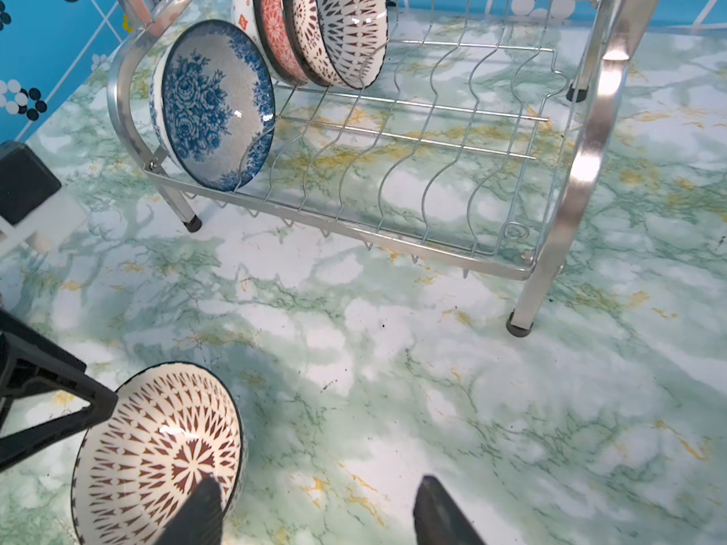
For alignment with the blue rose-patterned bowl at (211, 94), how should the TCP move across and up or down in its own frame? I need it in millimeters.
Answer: 88 to the left, then 62 up
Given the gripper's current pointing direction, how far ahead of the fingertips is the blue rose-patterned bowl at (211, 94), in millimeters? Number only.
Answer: 320
